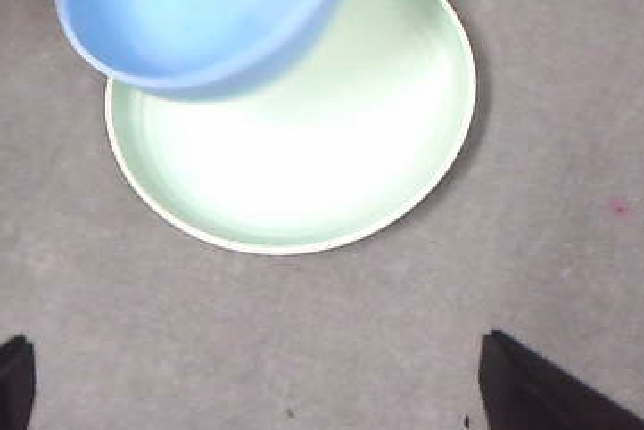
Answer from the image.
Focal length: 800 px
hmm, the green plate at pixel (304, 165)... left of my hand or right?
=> right
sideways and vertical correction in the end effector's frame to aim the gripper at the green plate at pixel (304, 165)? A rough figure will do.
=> 3 centimetres to the right / 8 centimetres down
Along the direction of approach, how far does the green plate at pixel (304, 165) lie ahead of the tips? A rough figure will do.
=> 30 centimetres
